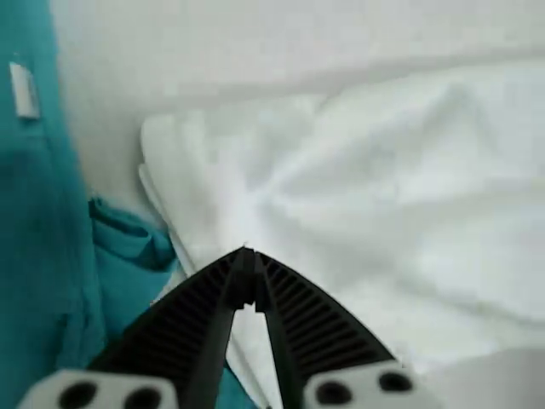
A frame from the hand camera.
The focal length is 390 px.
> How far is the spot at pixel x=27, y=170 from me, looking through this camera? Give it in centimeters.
It's 12.3 cm away.
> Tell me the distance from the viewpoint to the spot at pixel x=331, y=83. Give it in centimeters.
The camera is 13.1 cm from the spot at pixel x=331, y=83.
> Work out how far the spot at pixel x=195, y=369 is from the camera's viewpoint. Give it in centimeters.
The camera is 8.1 cm from the spot at pixel x=195, y=369.
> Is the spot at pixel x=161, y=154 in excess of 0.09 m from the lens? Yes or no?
Yes.
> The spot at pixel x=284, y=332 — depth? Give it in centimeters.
9.1 cm, roughly.
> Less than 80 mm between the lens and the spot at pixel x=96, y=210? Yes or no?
No.
